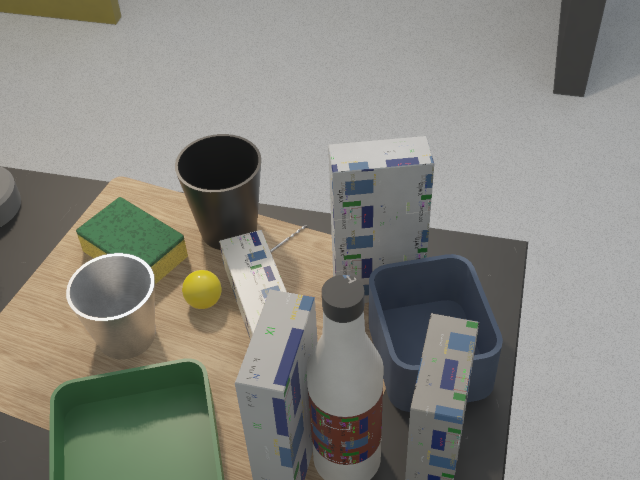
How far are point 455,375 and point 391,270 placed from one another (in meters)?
0.228

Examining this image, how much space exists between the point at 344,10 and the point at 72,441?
6.250 feet

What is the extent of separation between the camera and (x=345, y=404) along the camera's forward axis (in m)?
0.667

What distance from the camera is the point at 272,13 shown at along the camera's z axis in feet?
8.177

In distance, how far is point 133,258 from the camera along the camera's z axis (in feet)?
2.791

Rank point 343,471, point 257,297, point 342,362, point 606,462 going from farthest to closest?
point 606,462 > point 257,297 > point 343,471 > point 342,362

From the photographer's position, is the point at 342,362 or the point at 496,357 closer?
the point at 342,362

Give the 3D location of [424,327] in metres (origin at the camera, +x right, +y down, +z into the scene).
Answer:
(0.104, 0.087, 0.875)

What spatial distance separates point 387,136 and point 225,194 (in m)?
1.274

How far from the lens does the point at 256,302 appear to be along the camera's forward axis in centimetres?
86.0

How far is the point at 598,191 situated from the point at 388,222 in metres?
1.273

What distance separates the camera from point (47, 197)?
3.371ft

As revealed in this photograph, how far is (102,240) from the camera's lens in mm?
929

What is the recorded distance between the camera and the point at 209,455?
2.582ft

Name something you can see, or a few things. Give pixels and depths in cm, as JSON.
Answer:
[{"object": "box", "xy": [278, 388], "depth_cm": 62.7}, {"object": "cup", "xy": [112, 297], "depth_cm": 88.3}]

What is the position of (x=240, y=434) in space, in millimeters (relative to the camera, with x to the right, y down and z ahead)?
(-73, 178, 804)

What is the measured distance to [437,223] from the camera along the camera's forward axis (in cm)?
191.0

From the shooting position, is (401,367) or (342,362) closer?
(342,362)
